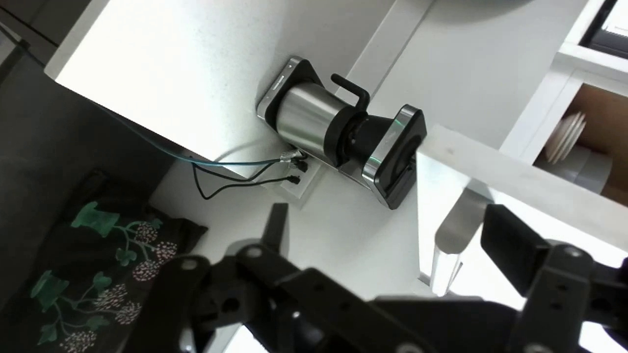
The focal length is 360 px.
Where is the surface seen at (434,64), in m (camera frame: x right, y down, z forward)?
(0.346, -0.333, 1.057)

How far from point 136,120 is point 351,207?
0.578 meters

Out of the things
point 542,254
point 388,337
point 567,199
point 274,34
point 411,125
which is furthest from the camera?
point 274,34

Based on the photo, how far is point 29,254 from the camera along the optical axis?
37.40 inches

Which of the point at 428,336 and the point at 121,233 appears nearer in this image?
the point at 428,336

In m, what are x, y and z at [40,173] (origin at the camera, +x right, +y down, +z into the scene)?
(-0.671, -0.009, 0.876)

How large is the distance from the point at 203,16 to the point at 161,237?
0.640 metres

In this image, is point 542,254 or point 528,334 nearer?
point 528,334

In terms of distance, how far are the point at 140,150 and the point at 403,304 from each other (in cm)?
112.6

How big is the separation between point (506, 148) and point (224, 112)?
0.534m

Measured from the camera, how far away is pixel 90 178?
3.213 feet

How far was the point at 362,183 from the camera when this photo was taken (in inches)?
33.17

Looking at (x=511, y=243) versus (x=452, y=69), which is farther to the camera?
(x=452, y=69)

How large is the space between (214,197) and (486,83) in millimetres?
859

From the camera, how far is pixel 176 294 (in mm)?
93

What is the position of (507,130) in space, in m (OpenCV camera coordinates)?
(0.497, -0.123, 0.940)

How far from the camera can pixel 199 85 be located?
26.49 inches

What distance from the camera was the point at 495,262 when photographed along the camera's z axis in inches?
5.84

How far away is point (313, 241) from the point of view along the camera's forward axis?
3.260 ft

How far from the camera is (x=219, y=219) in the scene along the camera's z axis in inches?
43.23

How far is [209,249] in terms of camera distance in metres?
1.082

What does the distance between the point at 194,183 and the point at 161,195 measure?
0.131 meters

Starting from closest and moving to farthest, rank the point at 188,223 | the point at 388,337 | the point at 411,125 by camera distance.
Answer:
the point at 388,337, the point at 411,125, the point at 188,223
